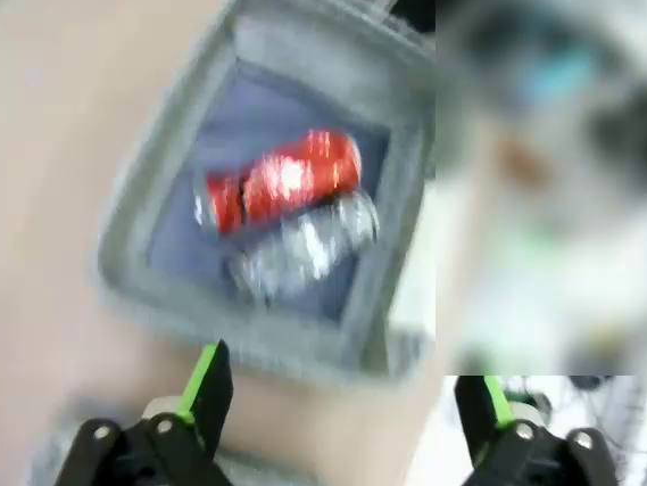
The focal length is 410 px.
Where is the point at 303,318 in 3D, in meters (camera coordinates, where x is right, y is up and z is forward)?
(-0.016, -0.060, 0.328)

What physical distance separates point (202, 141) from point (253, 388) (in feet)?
0.68

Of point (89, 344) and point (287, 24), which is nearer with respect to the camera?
point (89, 344)

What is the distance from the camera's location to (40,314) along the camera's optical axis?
260 mm

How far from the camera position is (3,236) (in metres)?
0.26

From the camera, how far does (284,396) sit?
31.6cm

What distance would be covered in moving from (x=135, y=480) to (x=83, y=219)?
0.848 ft

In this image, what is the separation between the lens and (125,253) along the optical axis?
277mm

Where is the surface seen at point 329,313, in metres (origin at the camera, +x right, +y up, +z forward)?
(0.005, -0.058, 0.338)

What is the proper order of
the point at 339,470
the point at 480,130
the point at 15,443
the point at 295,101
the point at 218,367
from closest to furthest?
the point at 218,367 → the point at 15,443 → the point at 339,470 → the point at 295,101 → the point at 480,130

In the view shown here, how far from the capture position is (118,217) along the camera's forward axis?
22.9 centimetres

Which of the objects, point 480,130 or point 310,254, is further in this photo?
point 480,130

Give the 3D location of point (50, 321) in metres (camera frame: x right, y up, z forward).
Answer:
(-0.208, -0.058, 0.262)

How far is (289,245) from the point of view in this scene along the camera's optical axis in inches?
11.67

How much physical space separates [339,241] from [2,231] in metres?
0.27

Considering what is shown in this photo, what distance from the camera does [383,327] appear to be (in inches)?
12.51

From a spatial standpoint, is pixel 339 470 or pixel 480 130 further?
pixel 480 130

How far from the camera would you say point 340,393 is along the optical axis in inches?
13.13

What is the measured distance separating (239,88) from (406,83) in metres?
0.15

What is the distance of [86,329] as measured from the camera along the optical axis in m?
0.27

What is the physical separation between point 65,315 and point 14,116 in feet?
0.61

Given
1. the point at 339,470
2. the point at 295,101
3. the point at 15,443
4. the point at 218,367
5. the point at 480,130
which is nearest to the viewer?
the point at 218,367

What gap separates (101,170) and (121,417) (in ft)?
0.64
